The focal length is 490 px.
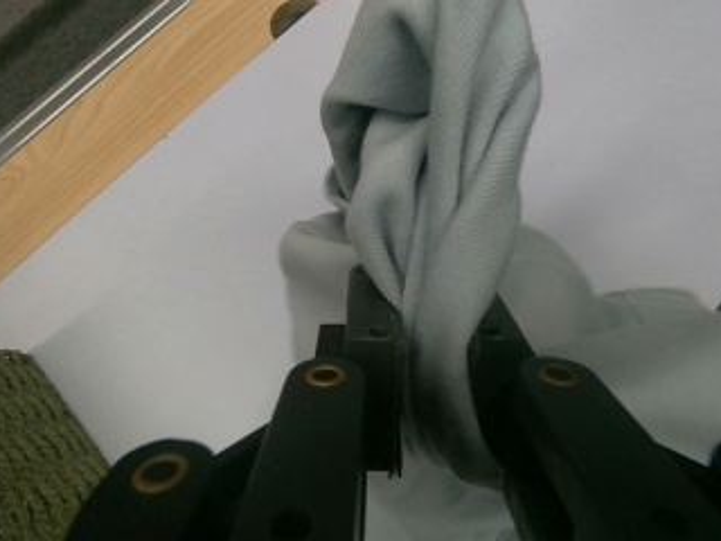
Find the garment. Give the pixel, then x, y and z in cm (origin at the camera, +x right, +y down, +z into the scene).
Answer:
[435, 145], at (1.3, -2.1, 8.1)

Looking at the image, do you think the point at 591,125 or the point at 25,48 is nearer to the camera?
the point at 591,125

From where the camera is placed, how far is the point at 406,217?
89 mm

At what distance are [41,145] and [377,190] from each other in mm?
420

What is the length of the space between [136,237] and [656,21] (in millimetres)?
413

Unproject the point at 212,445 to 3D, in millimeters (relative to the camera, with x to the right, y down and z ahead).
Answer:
(-98, 115, 322)

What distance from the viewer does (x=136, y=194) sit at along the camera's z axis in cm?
36.3

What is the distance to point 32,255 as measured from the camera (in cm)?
36.0

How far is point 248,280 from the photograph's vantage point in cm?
34.3

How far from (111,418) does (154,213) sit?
147 mm

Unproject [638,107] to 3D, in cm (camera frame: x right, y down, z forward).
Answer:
(19.7, -11.6, 34.4)

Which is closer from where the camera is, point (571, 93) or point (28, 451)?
point (28, 451)

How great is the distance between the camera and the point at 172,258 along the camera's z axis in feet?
1.15

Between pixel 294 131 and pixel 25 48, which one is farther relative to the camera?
pixel 25 48

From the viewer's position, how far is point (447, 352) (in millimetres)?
84

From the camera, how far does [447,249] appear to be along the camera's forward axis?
8.3 centimetres

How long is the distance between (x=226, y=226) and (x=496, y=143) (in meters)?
0.30

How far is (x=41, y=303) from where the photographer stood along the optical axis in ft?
1.16
